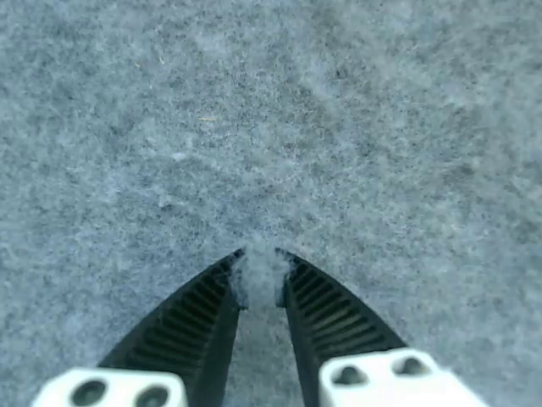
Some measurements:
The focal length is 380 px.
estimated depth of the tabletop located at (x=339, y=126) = 13 cm.
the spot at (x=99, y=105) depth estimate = 14 cm.
